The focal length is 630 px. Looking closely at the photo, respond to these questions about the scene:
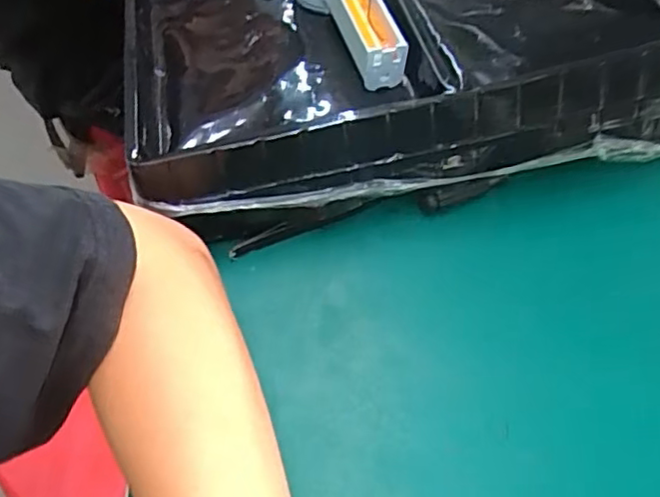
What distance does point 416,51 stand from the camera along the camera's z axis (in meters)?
0.405

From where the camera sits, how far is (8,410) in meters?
0.248

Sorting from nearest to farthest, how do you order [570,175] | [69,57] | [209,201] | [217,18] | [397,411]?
[397,411] < [209,201] < [570,175] < [217,18] < [69,57]

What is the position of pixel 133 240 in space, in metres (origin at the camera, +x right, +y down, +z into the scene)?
(-0.090, -0.003, 0.285)

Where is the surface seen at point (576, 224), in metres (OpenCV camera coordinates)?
(0.150, -0.014, 0.387)

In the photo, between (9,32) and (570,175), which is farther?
(9,32)

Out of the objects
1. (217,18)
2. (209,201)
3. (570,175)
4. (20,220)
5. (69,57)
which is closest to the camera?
(20,220)

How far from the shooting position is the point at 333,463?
1.003 feet

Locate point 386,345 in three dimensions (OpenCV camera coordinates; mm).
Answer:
(31, 53, 345)

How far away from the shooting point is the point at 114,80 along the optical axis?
781mm

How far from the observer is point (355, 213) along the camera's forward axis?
0.383 metres

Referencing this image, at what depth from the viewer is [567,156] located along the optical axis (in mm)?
396

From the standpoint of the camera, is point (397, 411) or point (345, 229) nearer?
point (397, 411)

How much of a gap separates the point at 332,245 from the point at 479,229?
9.1 centimetres

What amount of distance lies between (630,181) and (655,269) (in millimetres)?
64

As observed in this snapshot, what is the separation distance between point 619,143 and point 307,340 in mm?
231

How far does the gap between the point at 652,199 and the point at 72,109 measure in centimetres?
74.6

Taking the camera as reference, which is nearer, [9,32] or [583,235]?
[583,235]

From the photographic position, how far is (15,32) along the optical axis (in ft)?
2.570

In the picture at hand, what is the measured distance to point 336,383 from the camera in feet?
1.087

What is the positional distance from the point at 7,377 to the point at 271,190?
0.169 meters

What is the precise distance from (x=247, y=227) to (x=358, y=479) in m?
0.158

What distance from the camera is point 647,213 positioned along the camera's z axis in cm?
38.7
